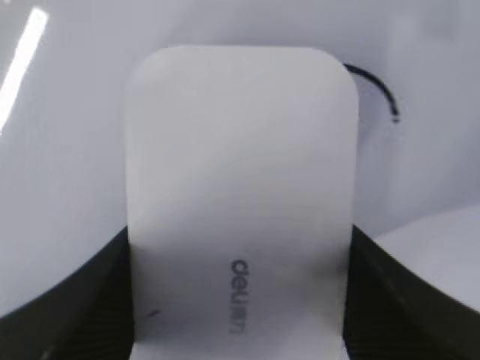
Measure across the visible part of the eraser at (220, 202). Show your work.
Real size: about 5.8 cm
Opposite edges: (127, 202), (352, 202)
Size in the image = 352 - 127 = 225 px
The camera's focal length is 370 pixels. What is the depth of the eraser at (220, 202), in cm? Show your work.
Depth = focal length * real size / size in the image = 370 * 5.8 / 225 = 9.5 cm
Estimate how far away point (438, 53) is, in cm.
12.5
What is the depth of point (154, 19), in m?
0.129
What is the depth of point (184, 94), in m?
0.090
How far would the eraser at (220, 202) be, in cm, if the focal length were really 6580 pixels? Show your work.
Depth = focal length * real size / size in the image = 6580 * 5.8 / 225 = 169.6 cm
